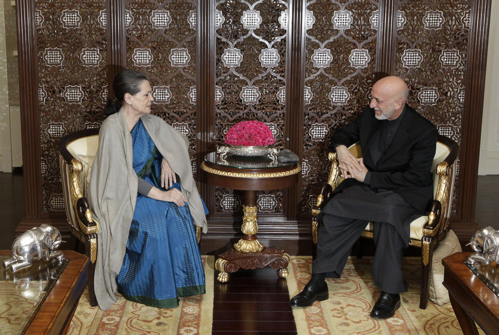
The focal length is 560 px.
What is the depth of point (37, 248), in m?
2.836
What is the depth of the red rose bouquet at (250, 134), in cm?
421.5
